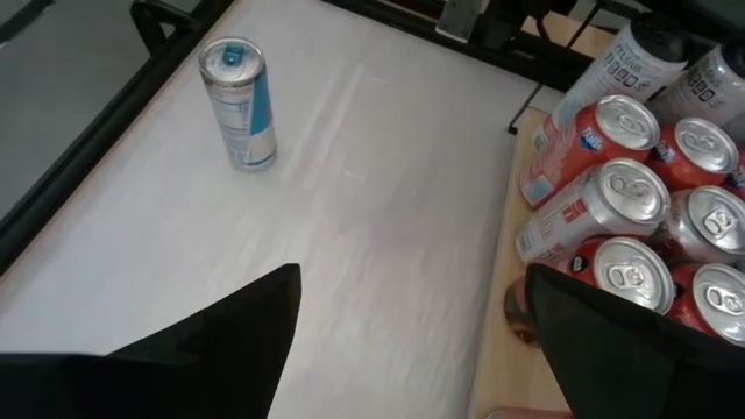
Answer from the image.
Question: Which way is the red aluminium soda can seen at (707, 309) from the hand, and how far along each of the hand's axes?
Answer: right: 204 millimeters / down: 86 millimeters / forward: 110 millimeters

